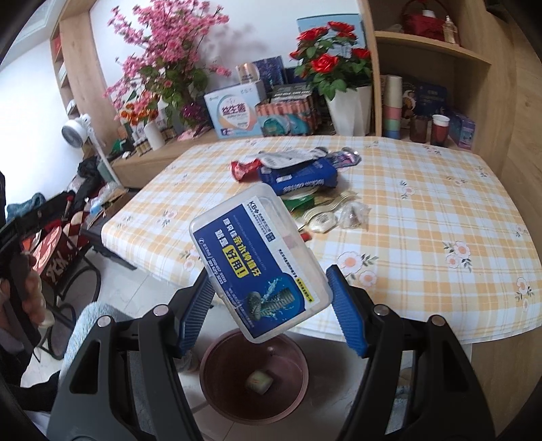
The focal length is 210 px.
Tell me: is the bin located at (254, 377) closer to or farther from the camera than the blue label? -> Farther
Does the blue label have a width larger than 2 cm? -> Yes
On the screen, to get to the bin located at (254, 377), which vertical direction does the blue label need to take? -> Down
